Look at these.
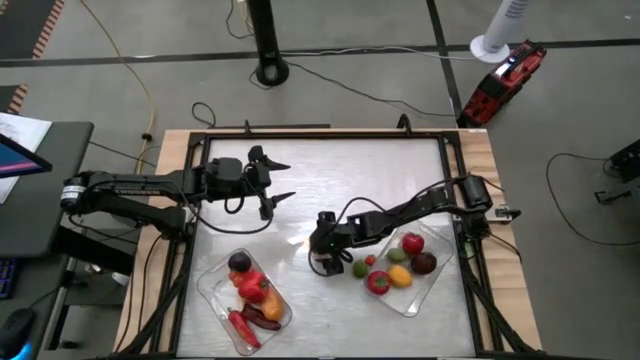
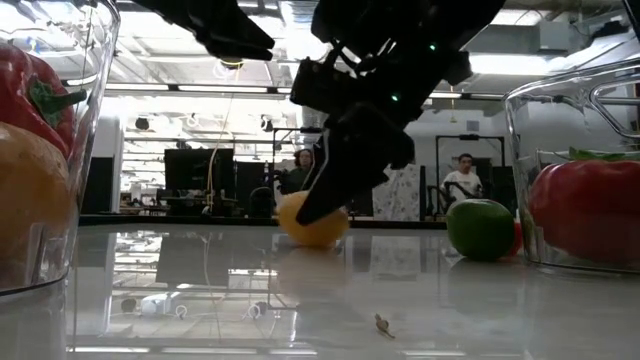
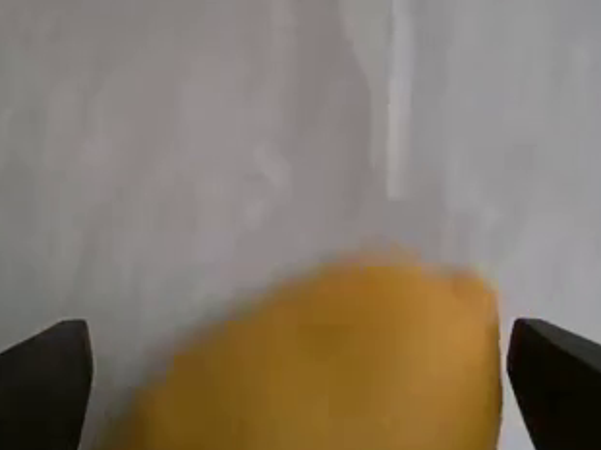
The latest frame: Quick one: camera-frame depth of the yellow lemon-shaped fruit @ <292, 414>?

10.5 centimeters.

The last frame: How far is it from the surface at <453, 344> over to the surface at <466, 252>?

3.2 centimeters.

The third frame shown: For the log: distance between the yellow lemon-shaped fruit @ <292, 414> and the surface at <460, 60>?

9.6 centimeters.

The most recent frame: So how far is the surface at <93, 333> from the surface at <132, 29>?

6.9 centimeters.

